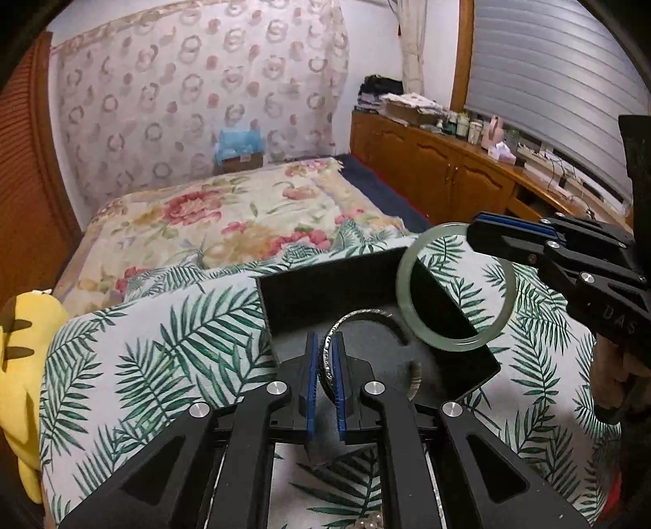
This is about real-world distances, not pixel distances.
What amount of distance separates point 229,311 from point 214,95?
6.166 feet

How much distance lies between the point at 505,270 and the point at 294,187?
3.448 feet

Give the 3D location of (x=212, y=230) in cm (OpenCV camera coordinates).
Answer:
(-38.6, -16.0, 78.9)

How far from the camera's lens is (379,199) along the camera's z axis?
1.005 meters

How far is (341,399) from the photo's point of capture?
78 millimetres

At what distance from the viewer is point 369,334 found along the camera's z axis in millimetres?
198

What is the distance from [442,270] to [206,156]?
192.6 cm

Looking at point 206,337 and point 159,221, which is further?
point 159,221

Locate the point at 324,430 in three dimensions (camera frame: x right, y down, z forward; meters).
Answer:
(0.000, 0.104, 0.146)

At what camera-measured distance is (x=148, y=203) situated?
36.21 inches

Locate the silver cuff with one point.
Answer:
(366, 318)

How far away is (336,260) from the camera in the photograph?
18.5cm

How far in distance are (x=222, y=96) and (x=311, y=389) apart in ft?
6.568

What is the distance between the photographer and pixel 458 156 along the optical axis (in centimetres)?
114.4

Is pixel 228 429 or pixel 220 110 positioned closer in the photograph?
pixel 228 429

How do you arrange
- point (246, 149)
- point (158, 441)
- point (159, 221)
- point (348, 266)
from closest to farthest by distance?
1. point (158, 441)
2. point (348, 266)
3. point (159, 221)
4. point (246, 149)

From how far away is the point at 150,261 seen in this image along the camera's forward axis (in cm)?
65.8

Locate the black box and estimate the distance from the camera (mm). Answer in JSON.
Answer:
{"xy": [366, 285], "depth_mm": 207}

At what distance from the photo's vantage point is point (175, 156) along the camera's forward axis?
1.474 meters
